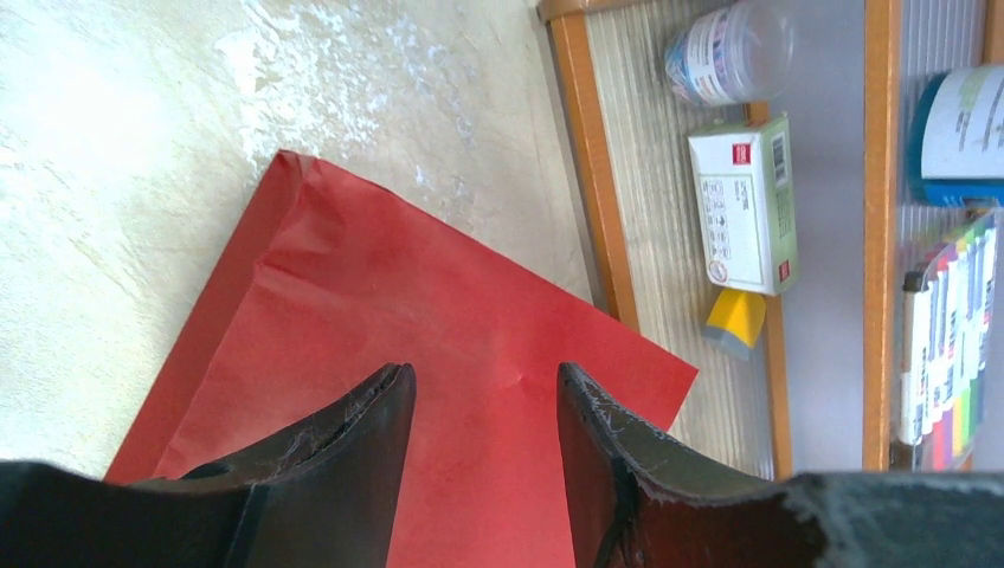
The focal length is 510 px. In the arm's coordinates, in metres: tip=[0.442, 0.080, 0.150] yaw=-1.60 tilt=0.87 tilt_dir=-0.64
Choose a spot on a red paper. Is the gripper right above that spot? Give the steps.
Red paper: at (349, 289)
Spot straight below the gripper: (407, 332)
Gap right in the picture ≈ -0.021 m
Gap up in the picture ≈ 0.018 m
Picture right, in the arm's axes = (cos(yaw), sin(yaw)) = (cos(-1.60), sin(-1.60)) = (-0.029, -1.000)
Picture up, in the arm's axes = (-sin(yaw), cos(yaw)) = (1.000, -0.029)
Move = gap right × picture right + gap up × picture up = -0.021 × (-0.029, -1.000) + 0.018 × (1.000, -0.029) = (0.019, 0.020) m
Target = tip + move = (0.442, 0.080) + (0.019, 0.020) = (0.461, 0.100) m
Length of the move = √(0.019² + 0.020²) = 0.028 m
Lined up (within 0.02 m)? 0.028 ≥ 0.02, so no
